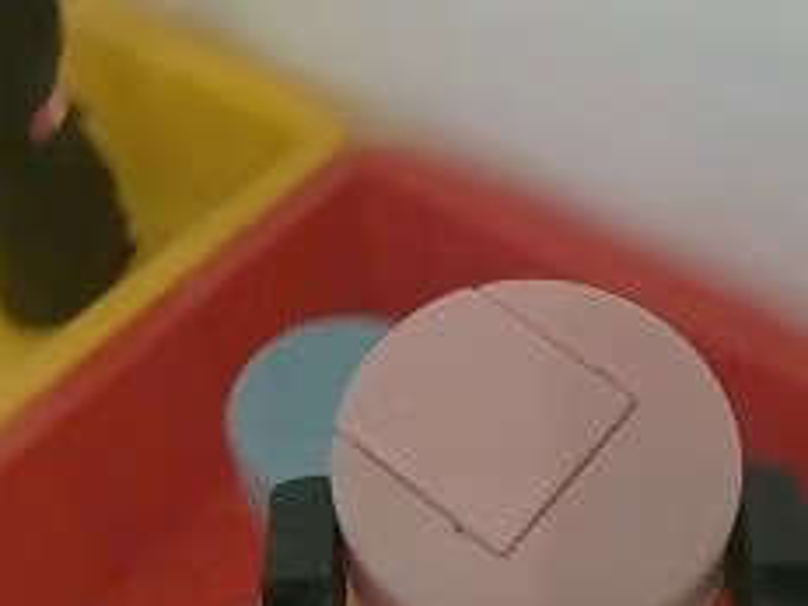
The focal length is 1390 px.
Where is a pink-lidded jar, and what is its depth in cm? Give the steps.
Location: (536, 453)
Edges: (348, 544), (725, 544)
Apparent size = 725 - 348 = 377 px
Actual size: about 4.3 cm
Depth = focal length * actual size / apparent size = 1390 * 4.3 / 377 = 15.9 cm
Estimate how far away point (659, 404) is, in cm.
16.6
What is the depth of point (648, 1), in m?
0.333
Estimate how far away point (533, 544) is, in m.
0.157
